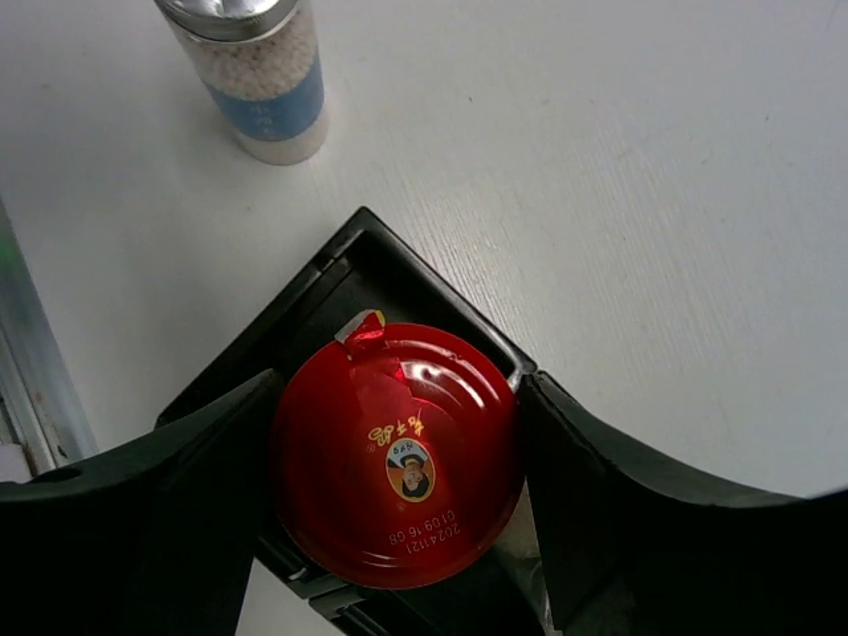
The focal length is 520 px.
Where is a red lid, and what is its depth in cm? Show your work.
Position in the image: (395, 471)
Endpoints: (337, 574), (455, 338)
Apparent size = sqrt((455 - 337)^2 + (574 - 338)^2) = 264 px
Actual size: about 6.5 cm
Depth = focal length * actual size / apparent size = 520 * 6.5 / 264 = 12.8 cm
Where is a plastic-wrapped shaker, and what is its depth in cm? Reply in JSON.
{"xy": [252, 49], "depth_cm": 20.0}
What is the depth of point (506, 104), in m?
0.347
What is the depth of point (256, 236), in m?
0.324
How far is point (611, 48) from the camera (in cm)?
35.7
